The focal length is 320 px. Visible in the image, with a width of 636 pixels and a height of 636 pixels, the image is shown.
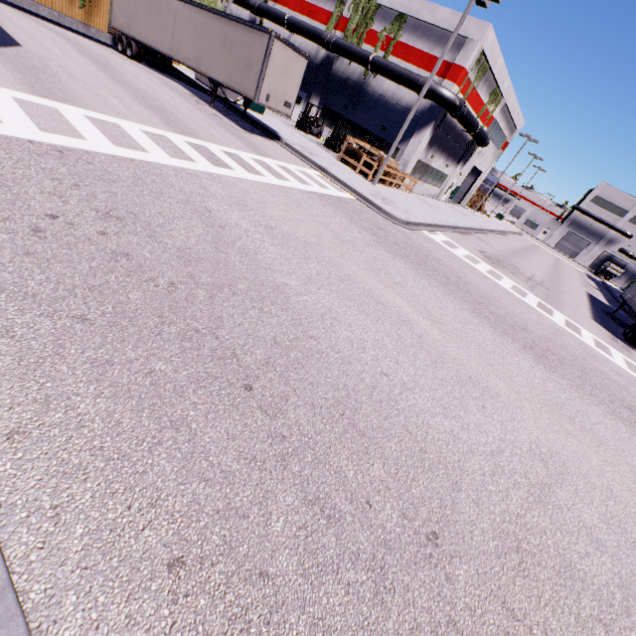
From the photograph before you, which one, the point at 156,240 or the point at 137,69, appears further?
the point at 137,69

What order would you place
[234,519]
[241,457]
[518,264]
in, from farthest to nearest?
[518,264] > [241,457] > [234,519]

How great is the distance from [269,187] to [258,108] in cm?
1549

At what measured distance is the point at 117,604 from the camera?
2.04 metres

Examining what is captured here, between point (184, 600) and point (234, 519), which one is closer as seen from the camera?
point (184, 600)

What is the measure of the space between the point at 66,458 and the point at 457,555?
151 inches

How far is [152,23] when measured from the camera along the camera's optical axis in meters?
18.6

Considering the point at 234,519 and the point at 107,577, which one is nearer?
the point at 107,577

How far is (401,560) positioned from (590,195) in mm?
91767

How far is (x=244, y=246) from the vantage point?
6617 mm

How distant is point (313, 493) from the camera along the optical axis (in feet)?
10.5

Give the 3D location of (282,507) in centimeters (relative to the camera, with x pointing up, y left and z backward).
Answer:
(-176, 33, -296)

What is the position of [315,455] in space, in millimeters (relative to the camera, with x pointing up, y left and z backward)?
(-1530, 28, -3535)

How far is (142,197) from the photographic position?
632 cm

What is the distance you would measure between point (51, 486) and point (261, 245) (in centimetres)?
550

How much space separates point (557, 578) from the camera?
3.70 meters

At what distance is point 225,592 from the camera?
91.3 inches

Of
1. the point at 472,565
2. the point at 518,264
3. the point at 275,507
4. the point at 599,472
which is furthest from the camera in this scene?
the point at 518,264

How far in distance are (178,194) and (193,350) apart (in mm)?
4813

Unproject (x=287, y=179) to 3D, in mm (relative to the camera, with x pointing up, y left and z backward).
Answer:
(5528, 1209, -12680)

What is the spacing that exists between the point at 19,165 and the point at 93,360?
14.7 feet

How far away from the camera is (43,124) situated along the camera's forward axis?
22.4 feet

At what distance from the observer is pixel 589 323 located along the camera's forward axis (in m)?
18.0
